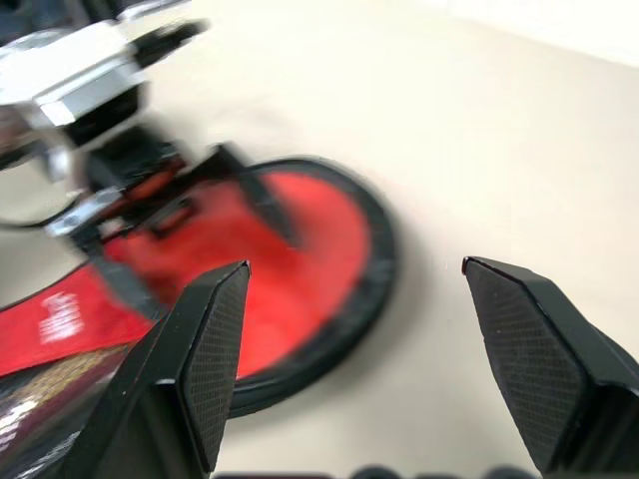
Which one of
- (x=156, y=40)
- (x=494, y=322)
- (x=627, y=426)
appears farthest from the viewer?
(x=156, y=40)

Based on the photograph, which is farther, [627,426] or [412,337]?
[412,337]

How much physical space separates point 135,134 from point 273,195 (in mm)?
80

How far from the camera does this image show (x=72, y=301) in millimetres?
229

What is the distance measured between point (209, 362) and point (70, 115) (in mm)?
139

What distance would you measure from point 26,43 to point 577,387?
0.22 m

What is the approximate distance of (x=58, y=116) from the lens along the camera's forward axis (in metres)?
0.16

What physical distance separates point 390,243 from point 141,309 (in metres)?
0.14

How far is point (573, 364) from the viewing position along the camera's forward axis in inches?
2.42

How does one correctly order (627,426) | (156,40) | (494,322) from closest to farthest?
1. (627,426)
2. (494,322)
3. (156,40)

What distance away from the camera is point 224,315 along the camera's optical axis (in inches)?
3.17

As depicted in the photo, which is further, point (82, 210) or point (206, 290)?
point (82, 210)

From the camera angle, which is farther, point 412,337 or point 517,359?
point 412,337

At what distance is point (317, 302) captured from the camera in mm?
213

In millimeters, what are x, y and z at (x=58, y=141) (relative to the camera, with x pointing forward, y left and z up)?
(173, 113, 43)

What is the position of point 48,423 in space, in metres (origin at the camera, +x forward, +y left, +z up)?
(0.188, 0.128, -0.090)

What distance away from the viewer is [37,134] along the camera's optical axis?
0.18 m

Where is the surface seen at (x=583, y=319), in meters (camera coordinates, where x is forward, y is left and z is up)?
(0.067, -0.047, -0.014)

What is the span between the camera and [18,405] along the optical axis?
199 mm

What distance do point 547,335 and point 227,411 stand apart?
0.06m

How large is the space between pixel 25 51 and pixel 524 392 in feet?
0.68

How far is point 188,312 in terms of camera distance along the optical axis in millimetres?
72

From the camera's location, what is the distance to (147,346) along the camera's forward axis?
6.6 centimetres
